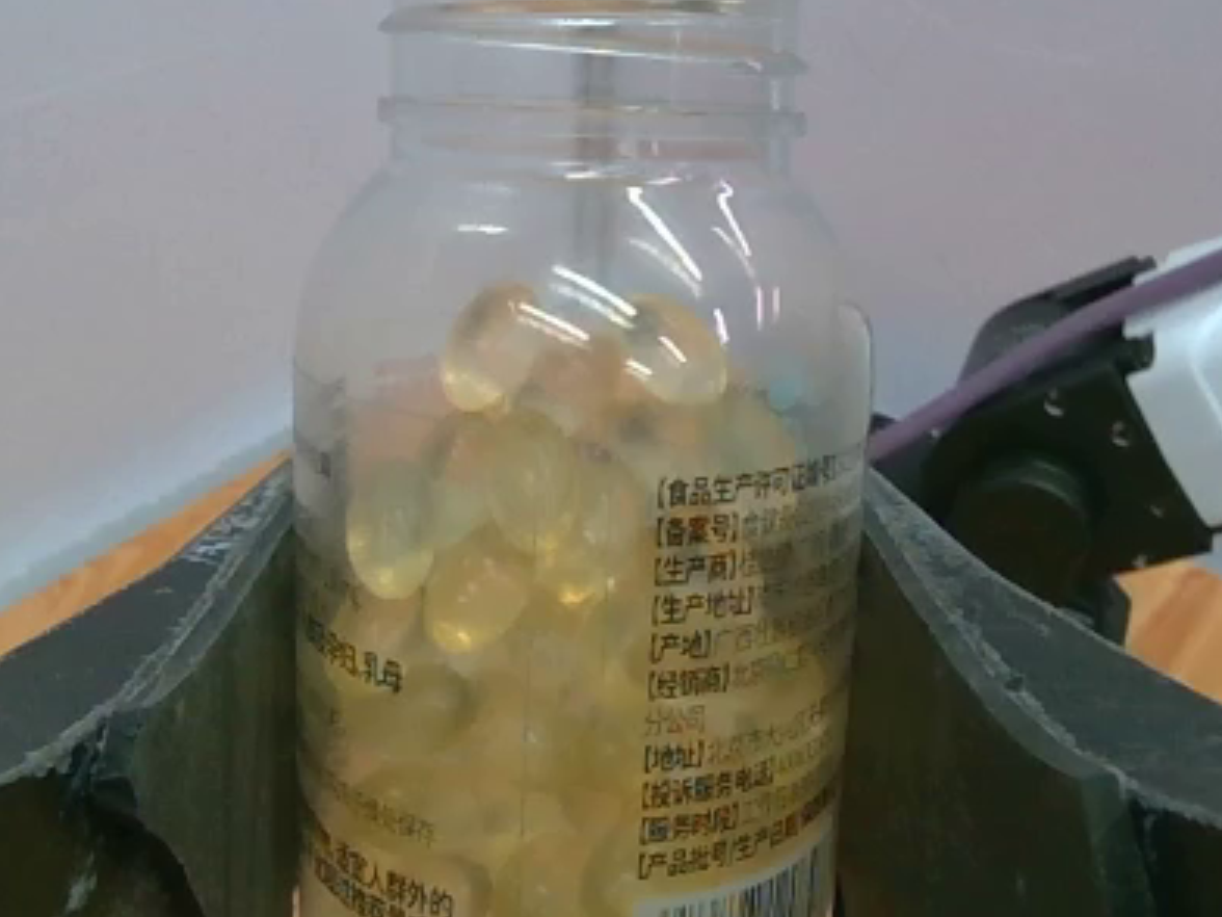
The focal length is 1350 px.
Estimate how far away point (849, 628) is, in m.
0.120
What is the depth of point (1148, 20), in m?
0.696
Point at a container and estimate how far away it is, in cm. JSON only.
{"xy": [584, 347], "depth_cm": 9.5}
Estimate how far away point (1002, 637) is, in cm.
9.6
